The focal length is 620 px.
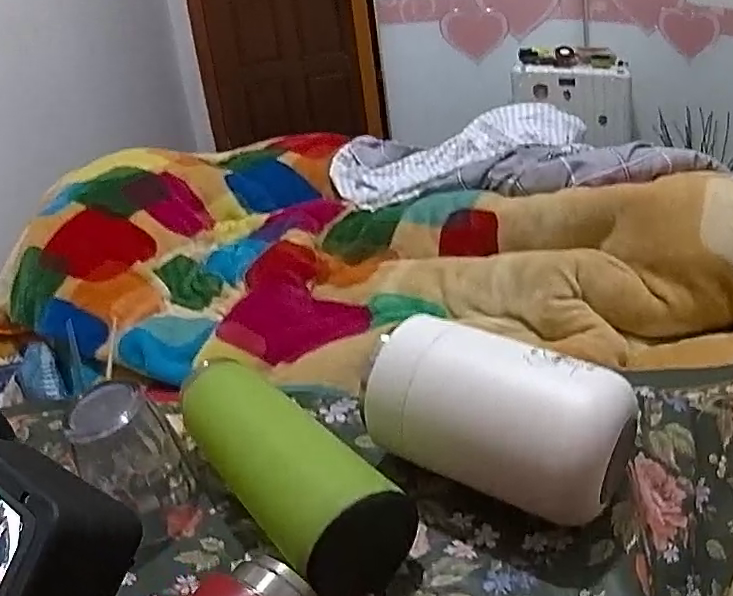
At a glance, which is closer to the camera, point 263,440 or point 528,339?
point 263,440

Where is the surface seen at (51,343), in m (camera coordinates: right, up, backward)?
(-0.422, -0.042, -0.757)

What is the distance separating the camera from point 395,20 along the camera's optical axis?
2052mm

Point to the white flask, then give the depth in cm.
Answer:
(499,413), 29.2 cm

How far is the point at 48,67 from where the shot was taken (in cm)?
190.3

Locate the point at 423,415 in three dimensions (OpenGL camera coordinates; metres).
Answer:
(0.029, -0.060, -0.314)

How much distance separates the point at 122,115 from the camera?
237.6 cm

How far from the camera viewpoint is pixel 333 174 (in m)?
1.132

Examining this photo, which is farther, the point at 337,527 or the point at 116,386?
the point at 116,386

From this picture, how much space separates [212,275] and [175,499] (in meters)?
0.592

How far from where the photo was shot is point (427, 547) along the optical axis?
0.311 meters

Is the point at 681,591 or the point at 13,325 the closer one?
the point at 681,591

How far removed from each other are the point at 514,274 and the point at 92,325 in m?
0.523

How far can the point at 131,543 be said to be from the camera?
0.466ft

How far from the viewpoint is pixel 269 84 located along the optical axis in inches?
111.70

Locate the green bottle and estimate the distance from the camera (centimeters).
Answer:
[297, 473], 29.3 centimeters

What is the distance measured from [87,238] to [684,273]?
0.798 metres

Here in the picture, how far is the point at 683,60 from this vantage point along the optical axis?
1.857 meters

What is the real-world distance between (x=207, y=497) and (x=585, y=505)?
231mm
